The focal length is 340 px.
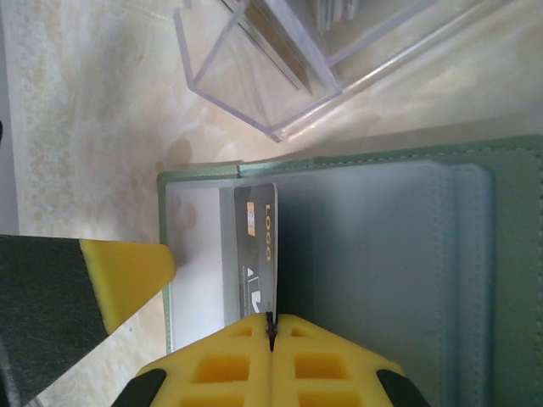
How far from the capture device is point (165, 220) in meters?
0.178

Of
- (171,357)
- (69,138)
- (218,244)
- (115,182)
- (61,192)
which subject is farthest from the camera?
(61,192)

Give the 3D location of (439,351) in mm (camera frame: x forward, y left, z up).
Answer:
(82, -41, -36)

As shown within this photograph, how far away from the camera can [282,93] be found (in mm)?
120

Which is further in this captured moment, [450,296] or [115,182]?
[115,182]

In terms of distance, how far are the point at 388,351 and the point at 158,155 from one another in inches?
6.06

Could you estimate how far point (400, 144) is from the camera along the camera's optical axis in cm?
9.1

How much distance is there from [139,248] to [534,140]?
0.430 feet

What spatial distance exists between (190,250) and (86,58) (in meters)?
0.209

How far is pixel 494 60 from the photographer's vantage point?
75 millimetres

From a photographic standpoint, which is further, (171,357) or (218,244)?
(218,244)

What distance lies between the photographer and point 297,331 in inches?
3.19

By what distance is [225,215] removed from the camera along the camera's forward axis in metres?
0.141

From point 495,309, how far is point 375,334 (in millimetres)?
31

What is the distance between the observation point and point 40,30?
371 mm

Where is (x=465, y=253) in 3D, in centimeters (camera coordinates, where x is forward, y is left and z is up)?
(7.7, -4.5, -1.1)

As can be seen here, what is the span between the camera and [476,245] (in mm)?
76

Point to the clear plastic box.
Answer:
[254, 76]
